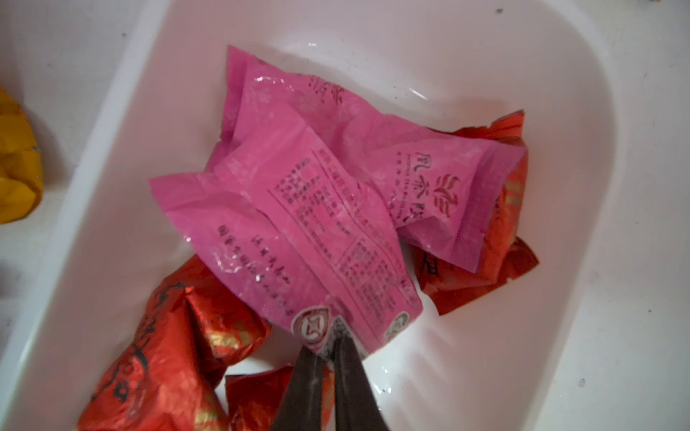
Judging by the photo, are the gripper fingertips left of the pink tea bag at (288, 229) or right of it?
right
Which way does the pink tea bag at (288, 229) have to go in the picture to reach the red tea bag at (260, 404)? Up or down?
down
Left or right in the image: which way should the red tea bag at (260, 404) be moved to line up with the gripper?
right
